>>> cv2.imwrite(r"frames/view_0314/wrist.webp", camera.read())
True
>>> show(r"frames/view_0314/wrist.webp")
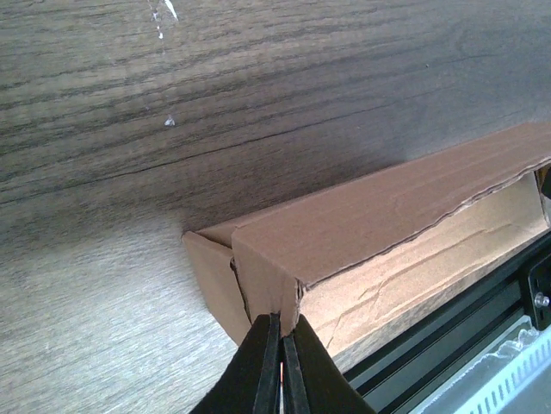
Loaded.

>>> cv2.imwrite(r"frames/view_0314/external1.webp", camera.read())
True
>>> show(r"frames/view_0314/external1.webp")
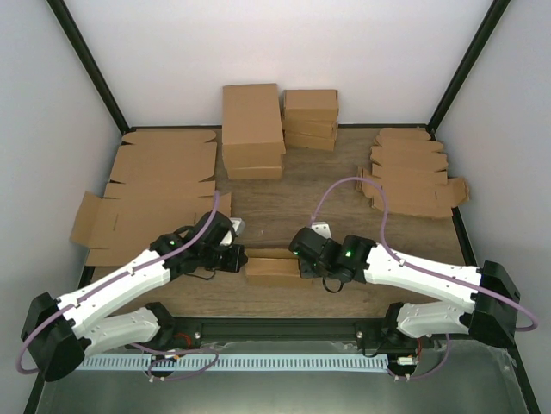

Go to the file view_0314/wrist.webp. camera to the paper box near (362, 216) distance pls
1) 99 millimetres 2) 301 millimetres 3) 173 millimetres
1
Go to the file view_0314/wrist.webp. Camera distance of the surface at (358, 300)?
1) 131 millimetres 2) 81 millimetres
1
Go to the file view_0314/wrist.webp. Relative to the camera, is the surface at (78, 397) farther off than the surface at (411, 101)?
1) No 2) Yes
1
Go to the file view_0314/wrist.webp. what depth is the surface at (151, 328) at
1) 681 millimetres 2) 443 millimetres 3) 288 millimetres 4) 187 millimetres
4
